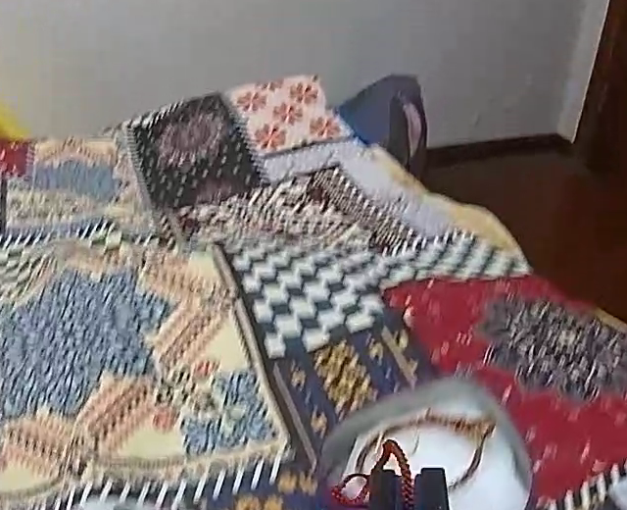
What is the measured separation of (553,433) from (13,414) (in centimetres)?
30.7

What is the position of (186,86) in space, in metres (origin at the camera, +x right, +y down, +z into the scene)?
(-0.324, -0.422, 1.449)

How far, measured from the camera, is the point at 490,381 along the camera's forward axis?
332mm

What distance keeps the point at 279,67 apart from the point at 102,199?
100.5cm

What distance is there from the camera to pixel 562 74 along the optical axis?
2.044 meters

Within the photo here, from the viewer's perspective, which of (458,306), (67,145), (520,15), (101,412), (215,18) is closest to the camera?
(101,412)

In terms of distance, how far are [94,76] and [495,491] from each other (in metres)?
1.348

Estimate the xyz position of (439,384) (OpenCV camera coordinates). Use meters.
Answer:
(0.064, 0.066, 0.296)

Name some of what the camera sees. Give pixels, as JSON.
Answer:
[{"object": "red braided cord bracelet", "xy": [386, 465]}]

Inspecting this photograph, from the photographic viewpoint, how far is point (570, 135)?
2.154 meters

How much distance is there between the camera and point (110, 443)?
0.289 m

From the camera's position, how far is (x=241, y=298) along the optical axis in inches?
15.51

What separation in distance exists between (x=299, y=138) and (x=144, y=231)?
257 mm

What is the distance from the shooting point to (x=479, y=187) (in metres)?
1.930

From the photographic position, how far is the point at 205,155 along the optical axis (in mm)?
733

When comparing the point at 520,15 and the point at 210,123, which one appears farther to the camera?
the point at 520,15

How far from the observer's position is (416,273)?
448 mm

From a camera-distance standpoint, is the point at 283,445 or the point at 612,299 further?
the point at 612,299
